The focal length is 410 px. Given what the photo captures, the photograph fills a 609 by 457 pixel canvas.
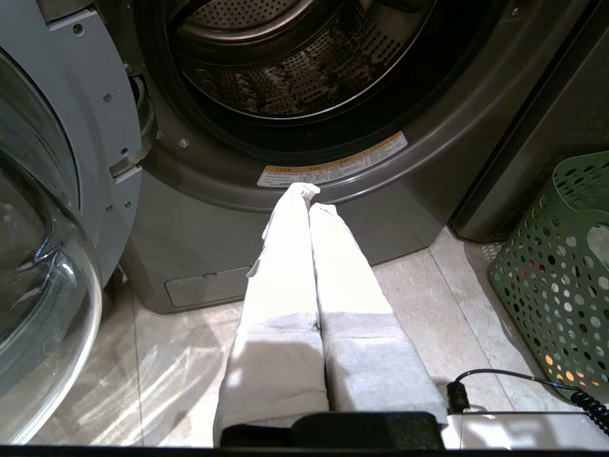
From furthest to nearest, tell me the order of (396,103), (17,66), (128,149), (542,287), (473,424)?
(542,287), (396,103), (473,424), (128,149), (17,66)

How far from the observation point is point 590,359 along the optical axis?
729 mm

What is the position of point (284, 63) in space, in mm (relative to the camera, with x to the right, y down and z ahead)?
(-48, -364, 916)

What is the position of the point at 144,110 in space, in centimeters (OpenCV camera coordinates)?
(-17.2, -12.6, 42.8)

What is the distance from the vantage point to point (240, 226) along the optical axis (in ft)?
2.146

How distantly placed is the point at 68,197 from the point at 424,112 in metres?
0.514

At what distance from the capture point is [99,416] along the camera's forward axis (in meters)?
0.724

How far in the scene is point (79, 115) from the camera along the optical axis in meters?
0.325

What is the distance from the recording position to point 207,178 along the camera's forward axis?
22.23 inches

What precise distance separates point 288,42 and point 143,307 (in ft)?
2.203

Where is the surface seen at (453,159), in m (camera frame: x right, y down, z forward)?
(0.246, -0.115, 0.712)

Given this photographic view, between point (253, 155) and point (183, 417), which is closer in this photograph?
point (253, 155)

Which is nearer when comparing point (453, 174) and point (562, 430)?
point (562, 430)

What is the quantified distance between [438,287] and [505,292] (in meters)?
0.133

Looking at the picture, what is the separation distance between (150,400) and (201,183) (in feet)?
1.495

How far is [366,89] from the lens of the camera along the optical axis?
702 mm

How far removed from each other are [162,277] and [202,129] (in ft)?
1.064

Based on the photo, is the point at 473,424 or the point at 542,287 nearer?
the point at 473,424

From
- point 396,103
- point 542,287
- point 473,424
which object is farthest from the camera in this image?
point 542,287

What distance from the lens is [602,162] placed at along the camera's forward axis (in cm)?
79.5

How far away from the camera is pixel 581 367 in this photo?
2.475 feet

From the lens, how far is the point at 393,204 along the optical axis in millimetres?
757

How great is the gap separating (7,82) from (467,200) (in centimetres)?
87.4
